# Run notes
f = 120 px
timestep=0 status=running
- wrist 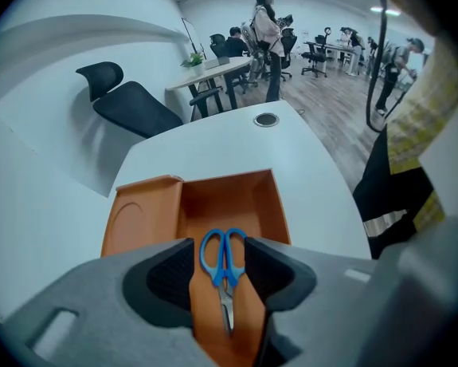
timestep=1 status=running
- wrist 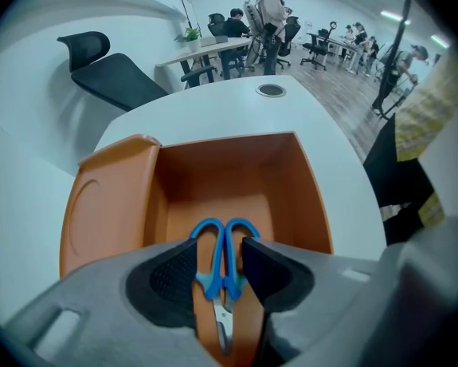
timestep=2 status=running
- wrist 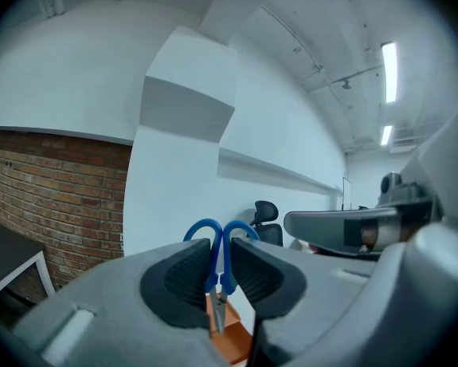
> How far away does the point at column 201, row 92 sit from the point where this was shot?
around 42.2 centimeters
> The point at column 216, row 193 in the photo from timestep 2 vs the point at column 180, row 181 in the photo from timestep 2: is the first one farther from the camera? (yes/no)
yes
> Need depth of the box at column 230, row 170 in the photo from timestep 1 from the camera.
around 14.1 centimeters
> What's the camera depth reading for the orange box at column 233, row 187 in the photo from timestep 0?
around 18.0 centimeters
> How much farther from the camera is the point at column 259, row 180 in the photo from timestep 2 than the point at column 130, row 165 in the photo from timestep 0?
71.4 centimeters
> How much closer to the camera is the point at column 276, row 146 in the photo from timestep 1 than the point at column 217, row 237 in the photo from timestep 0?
5.8 centimeters
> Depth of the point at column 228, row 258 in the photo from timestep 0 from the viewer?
around 14.1 centimeters
